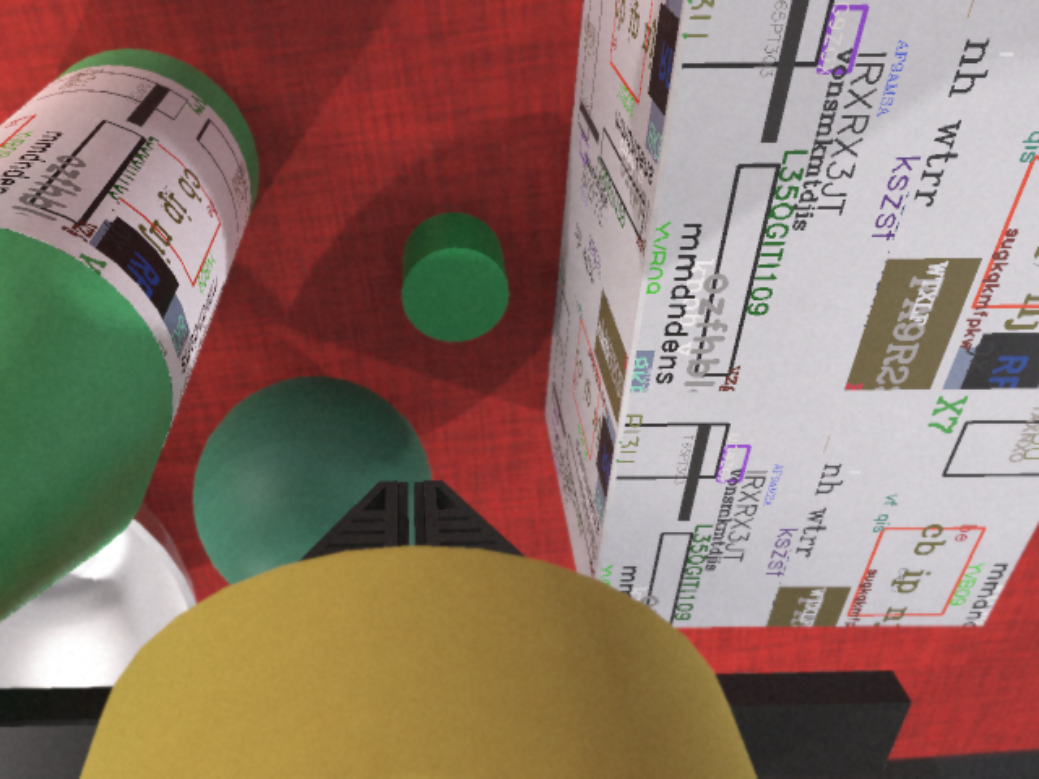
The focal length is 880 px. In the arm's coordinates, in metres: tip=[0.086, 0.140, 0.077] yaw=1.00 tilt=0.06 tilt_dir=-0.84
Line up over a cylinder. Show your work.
Cylinder: pixel (453, 278)
Spot straight below the gripper: (412, 280)
Gap right in the picture: about 0.010 m
Gap up in the picture: about 0.001 m
Picture right, in the arm's axes = (cos(yaw), sin(yaw)) = (cos(1.00), sin(1.00)) = (0.540, 0.841)
Picture up, in the arm's axes = (-sin(yaw), cos(yaw)) = (-0.841, 0.540)
Move = gap right * picture right + gap up * picture up = 0.010 * (0.540, 0.841) + 0.001 * (-0.841, 0.540) = (0.005, 0.009) m
Goal = tip + move = (0.086, 0.140) + (0.005, 0.009) = (0.091, 0.149) m
Length of the move = sqrt(0.005^2 + 0.009^2) = 0.010 m
Lined up before the move (within 0.02 m)? 0.010 < 0.02, so yes
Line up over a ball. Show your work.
Ball: pixel (297, 469)
Spot straight below the gripper: (412, 280)
Gap right in the picture: about -0.029 m
Gap up in the picture: about -0.035 m
Picture right, in the arm's axes = (cos(yaw), sin(yaw)) = (cos(1.00), sin(1.00)) = (0.540, 0.841)
Picture up, in the arm's axes = (-sin(yaw), cos(yaw)) = (-0.841, 0.540)
Move = gap right * picture right + gap up * picture up = -0.029 * (0.540, 0.841) + (-0.035) * (-0.841, 0.540) = (0.014, -0.043) m
Goal = tip + move = (0.086, 0.140) + (0.014, -0.043) = (0.100, 0.097) m
Length of the move = sqrt(0.014^2 + (-0.043)^2) = 0.045 m
Lined up before the move (within 0.02 m)? 0.045 >= 0.02, so no
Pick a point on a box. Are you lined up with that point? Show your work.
Box: pixel (825, 301)
Spot straight below the gripper: (412, 280)
Gap right in the picture: about 0.073 m
Gap up in the picture: about 0.028 m (measured in the arm's xy plane; from this camera angle, the point appears below the landing spot)
Picture right, in the arm's axes = (cos(yaw), sin(yaw)) = (cos(1.00), sin(1.00)) = (0.540, 0.841)
Picture up, in the arm's axes = (-sin(yaw), cos(yaw)) = (-0.841, 0.540)
Move = gap right * picture right + gap up * picture up = 0.073 * (0.540, 0.841) + 0.028 * (-0.841, 0.540) = (0.016, 0.077) m
Goal = tip + move = (0.086, 0.140) + (0.016, 0.077) = (0.102, 0.217) m
Length of the move = sqrt(0.016^2 + 0.077^2) = 0.079 m
Lined up (within 0.02 m)? 0.079 >= 0.02, so no
